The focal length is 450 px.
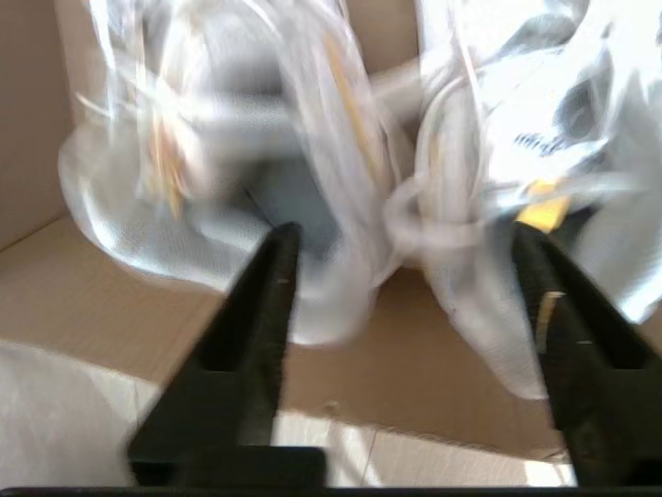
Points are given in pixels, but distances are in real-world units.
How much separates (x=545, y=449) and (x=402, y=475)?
0.185 m

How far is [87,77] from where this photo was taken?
0.255 m

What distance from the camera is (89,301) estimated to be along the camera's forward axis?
0.738ft

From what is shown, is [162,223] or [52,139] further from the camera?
[52,139]

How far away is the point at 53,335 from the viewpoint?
205mm

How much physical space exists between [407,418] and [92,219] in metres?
0.126

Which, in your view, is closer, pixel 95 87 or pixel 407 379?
pixel 407 379

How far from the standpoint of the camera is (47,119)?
0.252m

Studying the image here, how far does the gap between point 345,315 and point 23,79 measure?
0.204m

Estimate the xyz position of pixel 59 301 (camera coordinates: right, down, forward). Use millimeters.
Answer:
(-128, 25, 221)

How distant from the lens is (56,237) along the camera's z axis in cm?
25.8

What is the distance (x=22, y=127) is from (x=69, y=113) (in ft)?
0.108

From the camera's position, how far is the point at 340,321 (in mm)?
159

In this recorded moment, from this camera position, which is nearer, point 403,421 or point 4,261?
point 403,421

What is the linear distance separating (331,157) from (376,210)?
20mm

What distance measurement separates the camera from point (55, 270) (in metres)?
0.237

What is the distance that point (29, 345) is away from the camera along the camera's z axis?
0.656 feet

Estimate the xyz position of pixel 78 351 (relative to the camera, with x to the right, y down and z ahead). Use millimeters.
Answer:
(-109, 45, 201)

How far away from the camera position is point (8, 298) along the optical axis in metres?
0.217

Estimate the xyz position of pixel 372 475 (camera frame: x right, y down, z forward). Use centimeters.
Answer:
(3.0, 16.4, 31.7)

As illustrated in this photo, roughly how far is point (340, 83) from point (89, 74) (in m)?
0.194
